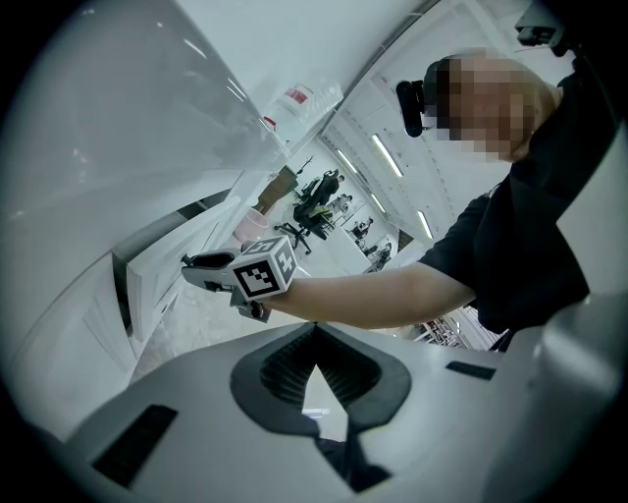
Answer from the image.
please estimate depth for the spot at pixel [434, 198]
A. 15.7 feet
B. 6.7 feet
C. 10.3 feet
D. 24.0 feet
C.
Which is further into the scene, the spot at pixel [302, 187] or the spot at pixel [265, 219]?
A. the spot at pixel [302, 187]
B. the spot at pixel [265, 219]
A.
Depth check: is the spot at pixel [403, 165] in front of the spot at pixel [246, 317] from the camera's point of view?
A. No
B. Yes
A.
